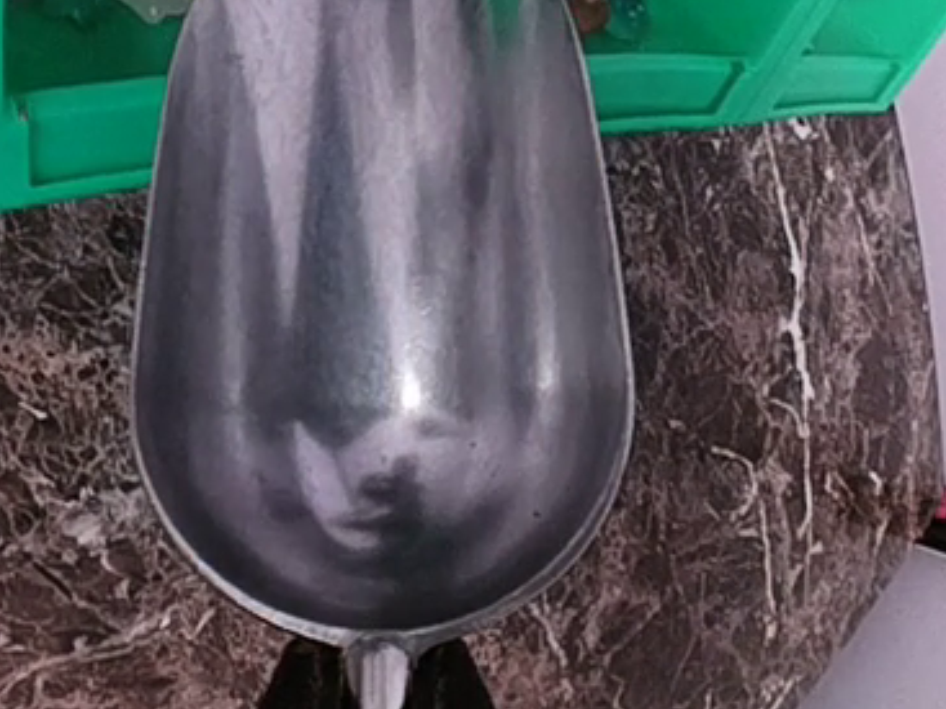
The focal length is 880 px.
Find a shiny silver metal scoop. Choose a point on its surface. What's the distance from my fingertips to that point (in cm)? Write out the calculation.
Where the fingertips would meet: at (373, 673), depth: about 9.4 cm
Shiny silver metal scoop: at (385, 398), depth: about 8.5 cm
Forward = object depth - fingertip depth = 8.5 - 9.4 = -0.9 cm
Right of the fingertips: about 0.1 cm
Down from the fingertips: about -3.5 cm
Total distance = sqrt(forward^2 + right^2 + down^2) = sqrt((-0.9)^2 + 0.1^2 + (-3.5)^2) = 3.6 cm
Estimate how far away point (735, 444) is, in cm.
39.2
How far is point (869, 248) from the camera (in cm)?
44.4
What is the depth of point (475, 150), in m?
0.09
